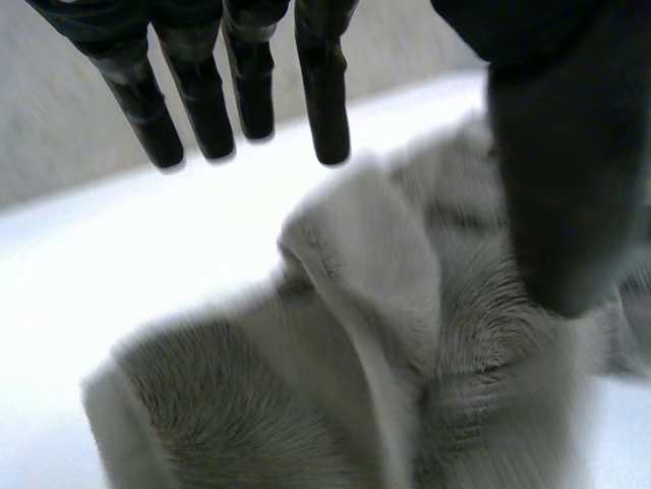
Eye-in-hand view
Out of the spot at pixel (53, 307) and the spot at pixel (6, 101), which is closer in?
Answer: spot at pixel (53, 307)
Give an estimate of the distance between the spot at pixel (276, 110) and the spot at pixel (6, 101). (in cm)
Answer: 38.6
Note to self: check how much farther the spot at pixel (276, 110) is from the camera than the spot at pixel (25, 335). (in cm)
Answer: 40.4
